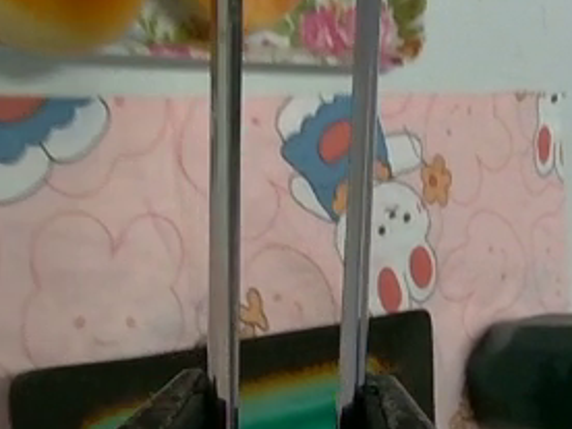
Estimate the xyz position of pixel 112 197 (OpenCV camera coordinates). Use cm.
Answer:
(-6.7, -0.6, 32.0)

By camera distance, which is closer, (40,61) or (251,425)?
(40,61)

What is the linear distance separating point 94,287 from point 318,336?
0.324 feet

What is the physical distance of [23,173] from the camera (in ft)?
0.98

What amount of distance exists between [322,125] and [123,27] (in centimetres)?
12.9

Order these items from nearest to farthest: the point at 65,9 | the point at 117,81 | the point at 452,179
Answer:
the point at 65,9 < the point at 117,81 < the point at 452,179

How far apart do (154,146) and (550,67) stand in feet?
0.94

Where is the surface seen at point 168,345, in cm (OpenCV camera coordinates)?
(-4.8, 5.4, 33.2)

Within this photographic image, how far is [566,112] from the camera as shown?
0.52 meters

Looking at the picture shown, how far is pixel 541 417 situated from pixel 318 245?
0.484 ft

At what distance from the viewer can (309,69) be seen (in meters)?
0.39

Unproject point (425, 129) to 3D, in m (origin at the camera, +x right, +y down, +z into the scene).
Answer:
(0.074, -0.044, 0.433)

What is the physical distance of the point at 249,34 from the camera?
36.2 cm

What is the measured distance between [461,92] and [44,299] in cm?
26.0

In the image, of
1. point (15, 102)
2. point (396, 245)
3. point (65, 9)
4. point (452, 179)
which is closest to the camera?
point (65, 9)

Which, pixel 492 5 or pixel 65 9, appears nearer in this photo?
pixel 65 9

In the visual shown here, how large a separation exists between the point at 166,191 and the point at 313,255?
0.08 meters

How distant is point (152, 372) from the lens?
303 millimetres

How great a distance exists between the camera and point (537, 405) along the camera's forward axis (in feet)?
1.33

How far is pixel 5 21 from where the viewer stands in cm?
26.1

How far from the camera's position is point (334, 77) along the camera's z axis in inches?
15.52

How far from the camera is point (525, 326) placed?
437mm
